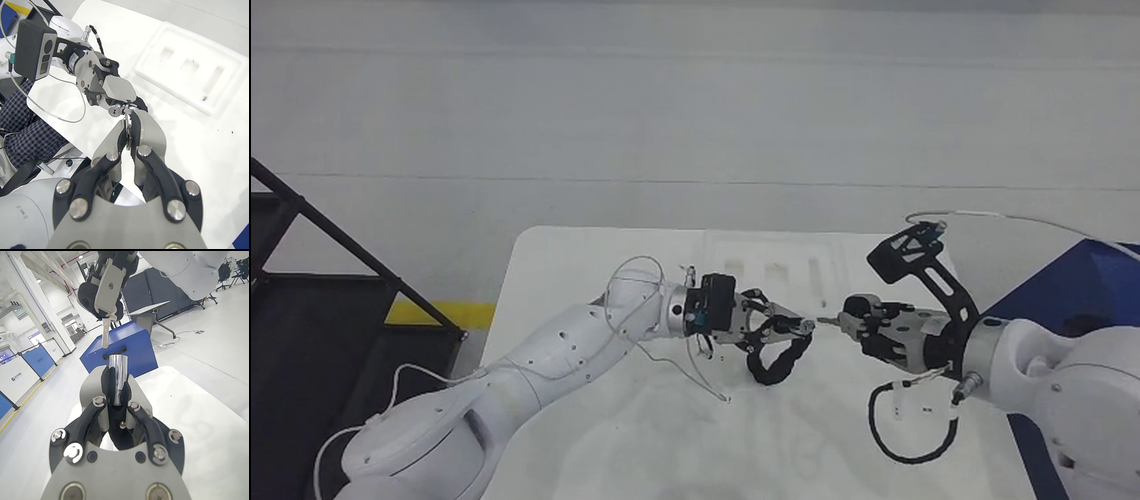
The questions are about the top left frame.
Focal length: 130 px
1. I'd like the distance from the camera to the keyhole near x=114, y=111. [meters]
about 0.186 meters
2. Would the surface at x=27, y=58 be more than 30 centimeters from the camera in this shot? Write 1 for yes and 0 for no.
0
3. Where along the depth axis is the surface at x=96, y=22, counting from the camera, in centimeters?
about 53.0 centimeters
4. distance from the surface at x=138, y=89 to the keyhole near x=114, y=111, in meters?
about 0.325 meters
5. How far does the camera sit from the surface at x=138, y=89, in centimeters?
about 48.3 centimeters
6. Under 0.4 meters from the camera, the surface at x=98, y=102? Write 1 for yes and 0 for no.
1
